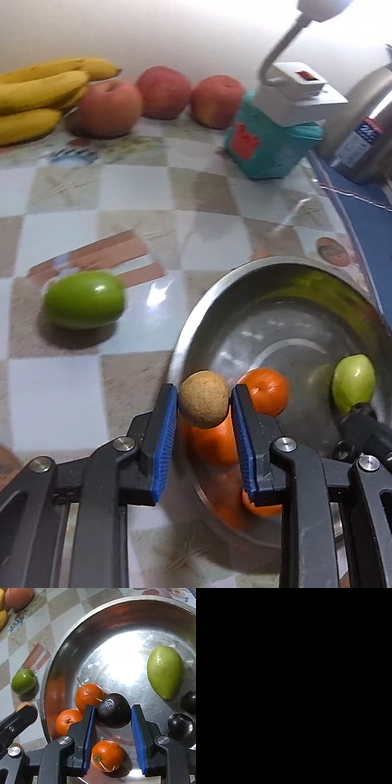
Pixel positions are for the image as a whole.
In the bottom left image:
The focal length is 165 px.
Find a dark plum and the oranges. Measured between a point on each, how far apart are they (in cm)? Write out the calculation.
Dark plum: at (113, 709), depth ~ 11.6 cm
Oranges: at (89, 697), depth ~ 17.7 cm
Difference across the image ~ 2.6 cm
Depth difference = 17.7 - 11.6 = 6.1 cm
Distance = sqrt(difference across the image**2 + depth difference**2) = sqrt(2.6**2 + 6.1**2) = 6.6 cm
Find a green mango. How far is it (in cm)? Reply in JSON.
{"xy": [164, 674], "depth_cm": 14.9}
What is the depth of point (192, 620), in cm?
15.9
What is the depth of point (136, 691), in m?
0.190
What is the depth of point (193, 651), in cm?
17.4
